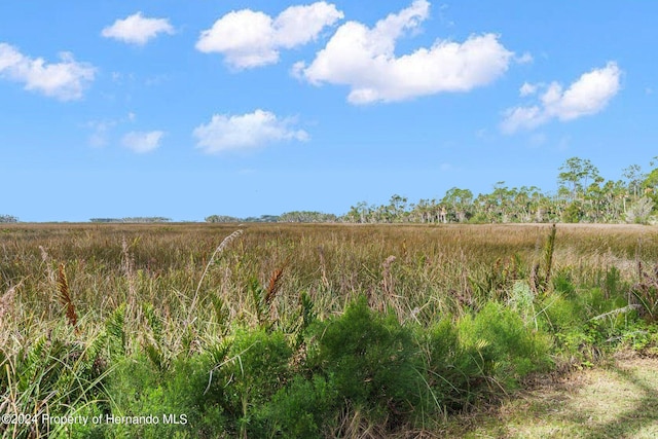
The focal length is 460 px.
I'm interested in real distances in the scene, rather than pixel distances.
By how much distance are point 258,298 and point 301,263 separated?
3754mm

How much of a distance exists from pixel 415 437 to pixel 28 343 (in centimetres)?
219

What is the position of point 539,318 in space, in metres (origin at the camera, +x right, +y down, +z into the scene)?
(1.73, 0.81, 3.75)

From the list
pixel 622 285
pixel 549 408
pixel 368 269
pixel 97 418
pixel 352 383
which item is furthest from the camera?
pixel 368 269

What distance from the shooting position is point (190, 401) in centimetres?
189

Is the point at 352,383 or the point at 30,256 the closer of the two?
the point at 352,383

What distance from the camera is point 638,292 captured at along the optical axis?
168 inches

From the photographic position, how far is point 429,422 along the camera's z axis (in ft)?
7.47

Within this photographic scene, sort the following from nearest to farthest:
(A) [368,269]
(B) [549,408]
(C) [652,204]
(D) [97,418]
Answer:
(D) [97,418], (B) [549,408], (A) [368,269], (C) [652,204]

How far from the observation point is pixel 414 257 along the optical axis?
21.1 feet

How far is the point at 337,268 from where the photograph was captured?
5.93 meters

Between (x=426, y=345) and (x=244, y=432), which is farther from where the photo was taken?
(x=426, y=345)

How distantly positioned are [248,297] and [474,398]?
72.0 inches

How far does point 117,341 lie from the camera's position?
252 cm

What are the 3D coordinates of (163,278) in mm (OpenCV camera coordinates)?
(-1882, 668, 5199)

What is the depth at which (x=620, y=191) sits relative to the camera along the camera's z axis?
78438mm

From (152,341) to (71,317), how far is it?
0.48 meters

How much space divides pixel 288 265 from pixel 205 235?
9.09 meters

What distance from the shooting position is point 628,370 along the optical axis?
122 inches

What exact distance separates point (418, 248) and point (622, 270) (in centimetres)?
321

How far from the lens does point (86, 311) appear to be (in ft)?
13.7

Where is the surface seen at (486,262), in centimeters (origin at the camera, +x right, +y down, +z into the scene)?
(255, 70, 736)

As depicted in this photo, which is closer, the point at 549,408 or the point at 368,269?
the point at 549,408
